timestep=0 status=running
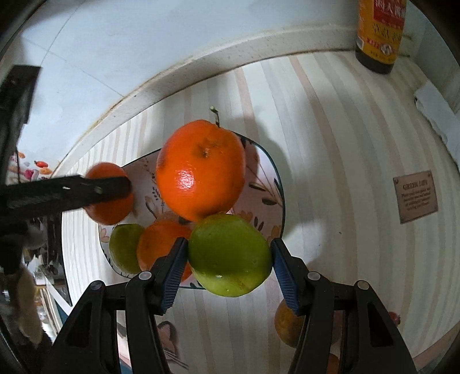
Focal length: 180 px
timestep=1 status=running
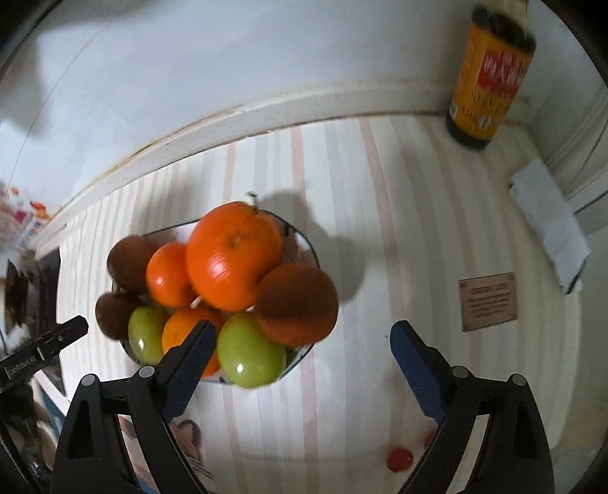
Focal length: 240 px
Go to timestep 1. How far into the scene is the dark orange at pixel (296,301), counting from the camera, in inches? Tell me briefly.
5.2 inches, roughly.
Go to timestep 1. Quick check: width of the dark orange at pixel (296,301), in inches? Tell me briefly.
I'd say 2.0 inches.
